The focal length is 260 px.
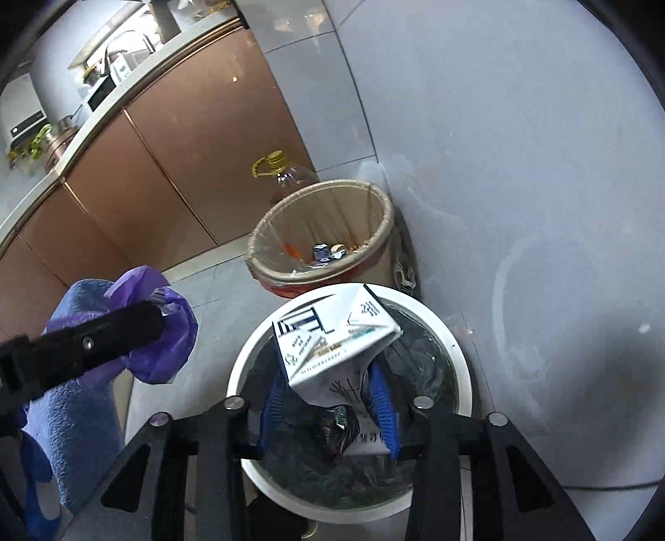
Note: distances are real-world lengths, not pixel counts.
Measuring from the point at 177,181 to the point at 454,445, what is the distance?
0.876 metres

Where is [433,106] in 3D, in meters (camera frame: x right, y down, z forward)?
(0.076, -0.134, 0.140)

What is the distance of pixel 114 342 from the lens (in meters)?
0.072

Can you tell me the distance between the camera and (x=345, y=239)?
622 mm

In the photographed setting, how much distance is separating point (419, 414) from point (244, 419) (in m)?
0.055

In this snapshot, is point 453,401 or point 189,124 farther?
point 189,124

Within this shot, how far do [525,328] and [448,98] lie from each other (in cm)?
14.8

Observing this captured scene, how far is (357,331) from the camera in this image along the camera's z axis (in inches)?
4.20

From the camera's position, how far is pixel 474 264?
7.13 inches

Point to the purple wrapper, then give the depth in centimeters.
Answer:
(177, 341), 10.3 centimeters

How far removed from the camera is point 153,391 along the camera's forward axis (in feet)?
2.266

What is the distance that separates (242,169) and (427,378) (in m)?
0.708

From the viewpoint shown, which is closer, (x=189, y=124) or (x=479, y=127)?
(x=479, y=127)

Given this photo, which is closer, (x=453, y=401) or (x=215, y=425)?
(x=215, y=425)

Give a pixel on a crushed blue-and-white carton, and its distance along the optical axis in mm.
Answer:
(333, 337), 107 mm

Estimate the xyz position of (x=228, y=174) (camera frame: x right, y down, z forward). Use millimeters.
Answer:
(-301, -347, 670)

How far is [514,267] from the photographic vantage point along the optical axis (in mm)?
117

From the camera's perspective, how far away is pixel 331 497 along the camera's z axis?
0.190 metres

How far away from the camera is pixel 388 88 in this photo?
21.6 centimetres
